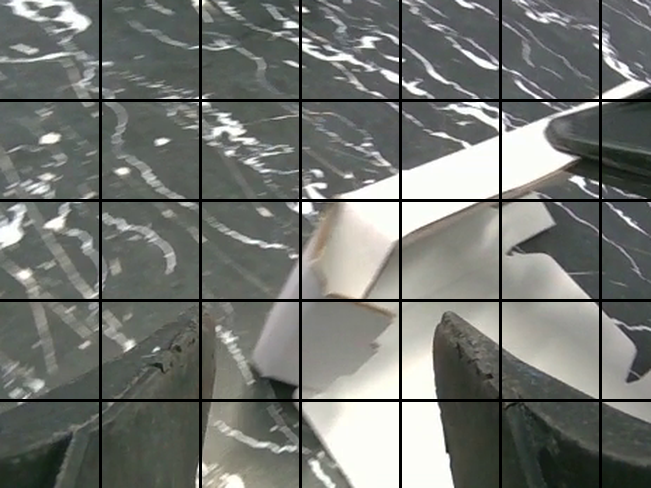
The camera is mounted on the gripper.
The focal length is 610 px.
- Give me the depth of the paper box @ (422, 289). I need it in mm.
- 271 mm
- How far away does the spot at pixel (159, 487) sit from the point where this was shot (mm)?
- 102 mm
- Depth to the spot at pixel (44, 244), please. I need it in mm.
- 239 mm
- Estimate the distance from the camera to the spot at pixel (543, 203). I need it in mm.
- 332 mm
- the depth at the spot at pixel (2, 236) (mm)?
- 236 mm
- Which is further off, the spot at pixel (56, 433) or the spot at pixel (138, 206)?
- the spot at pixel (138, 206)
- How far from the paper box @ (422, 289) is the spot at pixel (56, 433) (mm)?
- 211 mm
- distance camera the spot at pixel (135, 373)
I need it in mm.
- 101 mm
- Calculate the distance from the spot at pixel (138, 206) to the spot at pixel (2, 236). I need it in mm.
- 54 mm
